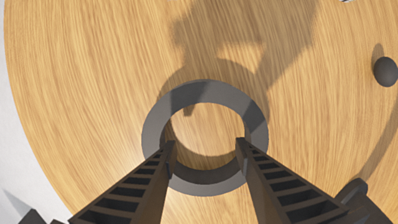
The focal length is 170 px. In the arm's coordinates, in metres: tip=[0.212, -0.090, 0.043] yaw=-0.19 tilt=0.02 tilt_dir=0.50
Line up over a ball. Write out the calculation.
Ball: pixel (383, 72)
Going straight down, the gripper lands at: (205, 131)
Error right in the image ≈ 0.218 m
Error up in the image ≈ 0.064 m
Image right, in the arm's axes = (cos(yaw), sin(yaw)) = (cos(-0.19), sin(-0.19)) = (0.982, -0.189)
Image up, in the arm's axes = (-sin(yaw), cos(yaw)) = (0.189, 0.982)
Move = error right × image right + error up × image up = 0.218 × (0.982, -0.189) + 0.064 × (0.189, 0.982) = (0.226, 0.022) m
New position = tip + move = (0.212, -0.090) + (0.226, 0.022) = (0.438, -0.068) m
Distance to move = √(0.226² + 0.022²) = 0.227 m
Lined up to begin with (within 0.02 m)? 0.227 ≥ 0.02, so no
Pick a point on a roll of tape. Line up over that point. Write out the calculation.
Roll of tape: pixel (201, 94)
Going straight down, the gripper lands at: (205, 131)
Error right in the image ≈ -0.002 m
Error up in the image ≈ 0.039 m
Image right, in the arm's axes = (cos(yaw), sin(yaw)) = (cos(-0.19), sin(-0.19)) = (0.982, -0.189)
Image up, in the arm's axes = (-sin(yaw), cos(yaw)) = (0.189, 0.982)
Move = error right × image right + error up × image up = -0.002 × (0.982, -0.189) + 0.039 × (0.189, 0.982) = (0.005, 0.039) m
New position = tip + move = (0.212, -0.090) + (0.005, 0.039) = (0.217, -0.051) m
Distance to move = √(0.005² + 0.039²) = 0.039 m
Lined up to begin with (within 0.02 m)? 0.039 ≥ 0.02, so no
